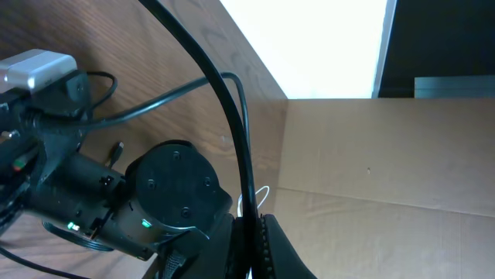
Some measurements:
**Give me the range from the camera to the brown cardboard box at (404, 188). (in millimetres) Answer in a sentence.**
Measured from the camera, the brown cardboard box at (404, 188) is 910 mm away.

